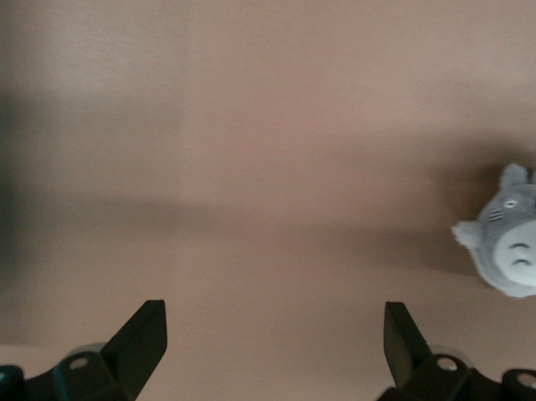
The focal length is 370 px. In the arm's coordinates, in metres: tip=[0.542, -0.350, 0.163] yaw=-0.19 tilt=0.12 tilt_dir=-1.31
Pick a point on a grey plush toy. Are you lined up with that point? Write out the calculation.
Grey plush toy: at (534, 245)
Spot straight below the gripper: (277, 216)
Gap right in the picture ≈ 0.198 m
Gap up in the picture ≈ -0.014 m
Picture right, in the arm's axes = (cos(yaw), sin(yaw)) = (cos(-0.19), sin(-0.19)) = (0.982, -0.189)
Picture up, in the arm's axes = (-sin(yaw), cos(yaw)) = (0.189, 0.982)
Move = gap right × picture right + gap up × picture up = 0.198 × (0.982, -0.189) + (-0.014) × (0.189, 0.982) = (0.192, -0.051) m
Target = tip + move = (0.542, -0.350) + (0.192, -0.051) = (0.734, -0.401) m
Length of the move = √(0.192² + (-0.051)²) = 0.199 m
Lined up (within 0.02 m)? 0.199 ≥ 0.02, so no
